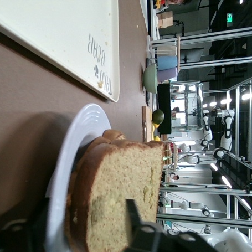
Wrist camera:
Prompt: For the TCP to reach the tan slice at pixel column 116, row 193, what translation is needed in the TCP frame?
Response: right by 0.9 inches, up by 0.4 inches, forward by 0.9 inches

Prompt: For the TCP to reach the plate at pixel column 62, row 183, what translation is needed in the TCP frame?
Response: left by 0.5 inches, up by 1.4 inches, back by 1.2 inches

